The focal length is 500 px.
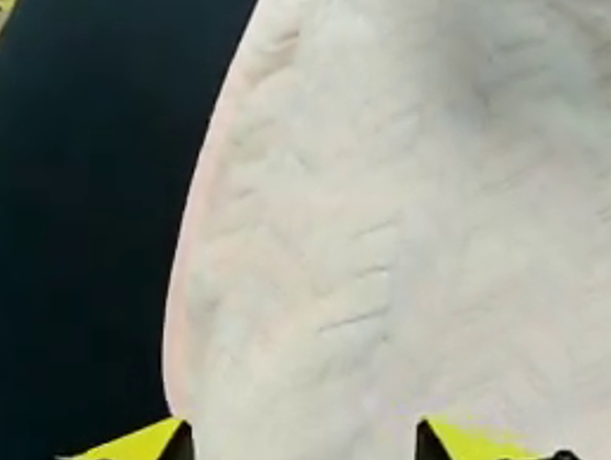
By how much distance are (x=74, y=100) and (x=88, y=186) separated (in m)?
0.052

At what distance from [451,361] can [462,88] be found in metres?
0.116

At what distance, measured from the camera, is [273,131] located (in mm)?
213

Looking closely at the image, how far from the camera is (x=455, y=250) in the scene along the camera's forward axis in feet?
0.630

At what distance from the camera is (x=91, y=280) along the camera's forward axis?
0.212 m

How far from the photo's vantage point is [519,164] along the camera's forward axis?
0.198 meters

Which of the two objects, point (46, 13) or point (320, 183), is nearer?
point (320, 183)

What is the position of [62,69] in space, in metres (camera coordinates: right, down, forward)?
(-0.134, -0.089, 0.245)

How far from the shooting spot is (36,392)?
200 millimetres

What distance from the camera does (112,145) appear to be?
0.229m

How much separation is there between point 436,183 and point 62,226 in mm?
171

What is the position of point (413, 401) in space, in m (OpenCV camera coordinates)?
(0.040, 0.064, 0.176)

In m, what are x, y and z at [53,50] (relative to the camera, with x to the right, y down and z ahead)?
(-0.144, -0.103, 0.249)

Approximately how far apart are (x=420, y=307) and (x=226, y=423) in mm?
84

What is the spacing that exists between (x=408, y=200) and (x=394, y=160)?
0.060 ft

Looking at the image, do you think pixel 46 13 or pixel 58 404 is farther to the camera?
pixel 46 13

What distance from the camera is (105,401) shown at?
196 mm

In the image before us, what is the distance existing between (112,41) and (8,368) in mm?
178

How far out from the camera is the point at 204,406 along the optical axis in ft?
0.579

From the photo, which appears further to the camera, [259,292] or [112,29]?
[112,29]

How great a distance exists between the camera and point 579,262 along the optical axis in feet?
0.608
